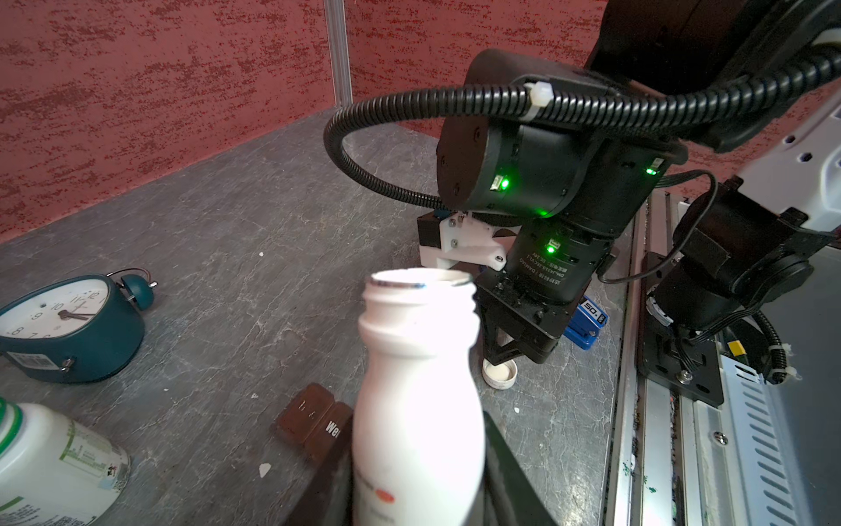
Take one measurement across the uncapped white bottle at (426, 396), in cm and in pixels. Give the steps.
Real span ≈ 2.9 cm
Edges: (358, 396), (478, 396)
Apparent span = 478 - 358 = 120 px
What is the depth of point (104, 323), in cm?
25.6
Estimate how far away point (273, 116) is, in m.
0.662
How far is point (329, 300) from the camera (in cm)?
34.6
